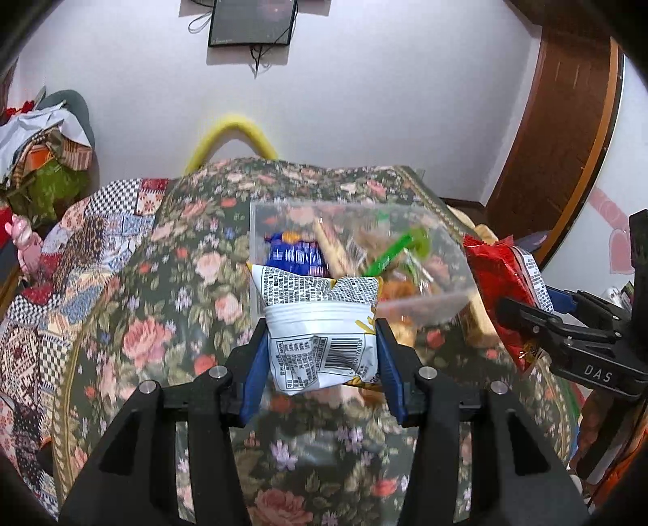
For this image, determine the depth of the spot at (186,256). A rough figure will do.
30 centimetres
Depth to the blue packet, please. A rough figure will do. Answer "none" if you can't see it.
27 centimetres
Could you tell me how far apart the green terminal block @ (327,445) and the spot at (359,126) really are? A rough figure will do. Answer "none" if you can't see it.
none
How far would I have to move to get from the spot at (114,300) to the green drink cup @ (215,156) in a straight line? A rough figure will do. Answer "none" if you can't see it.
none
